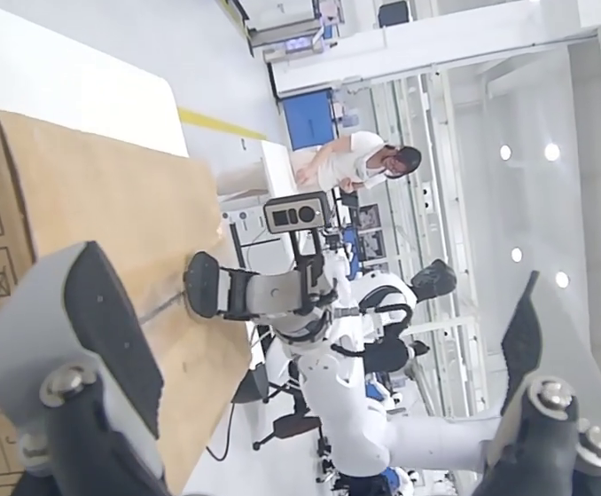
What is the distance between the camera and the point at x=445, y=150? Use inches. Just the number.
259.1
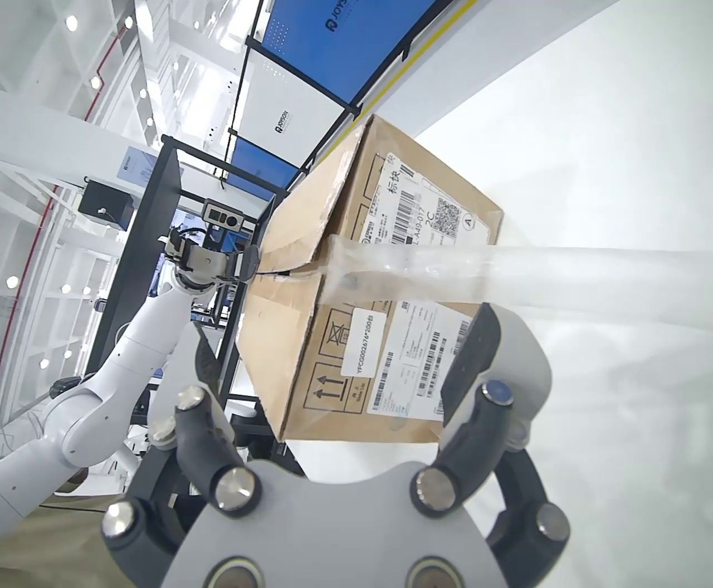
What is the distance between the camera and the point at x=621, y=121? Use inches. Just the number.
6.9
